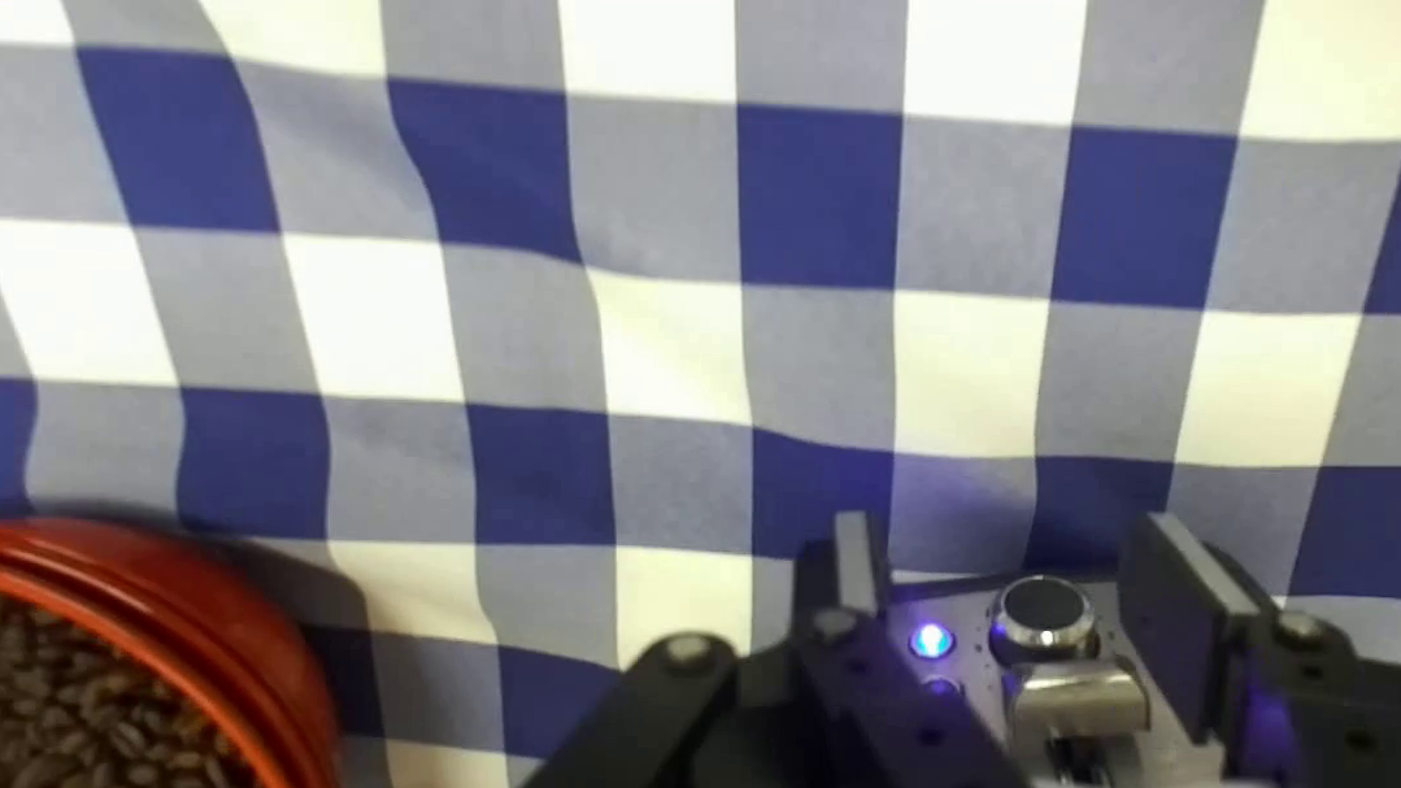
| distance from camera to the round knob near (1040, 608) (inches) | 9.1 |
| the round knob near (1040, 608) est. width (inches) | 0.9 |
| sensor-to-blue light near (931, 640) distance (inches) | 9.5 |
